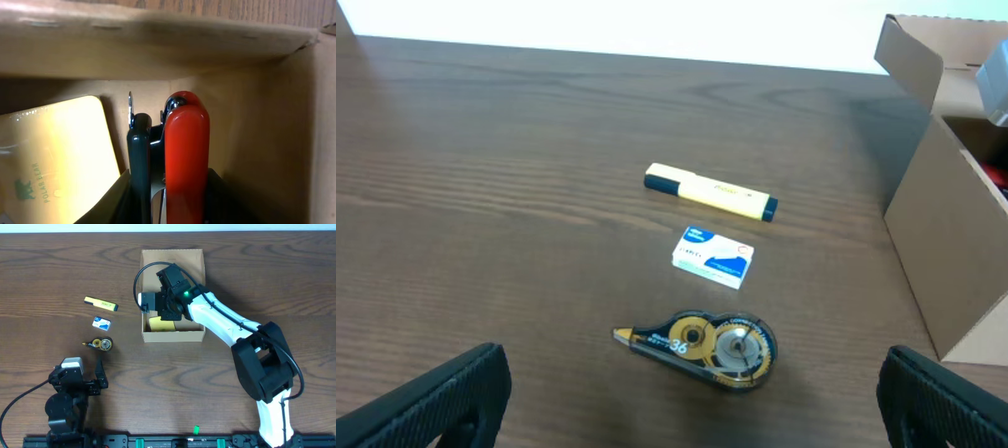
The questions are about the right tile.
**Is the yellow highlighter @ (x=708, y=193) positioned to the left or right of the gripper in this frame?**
right

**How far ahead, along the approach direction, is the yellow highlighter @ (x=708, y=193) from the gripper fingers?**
24.9 cm

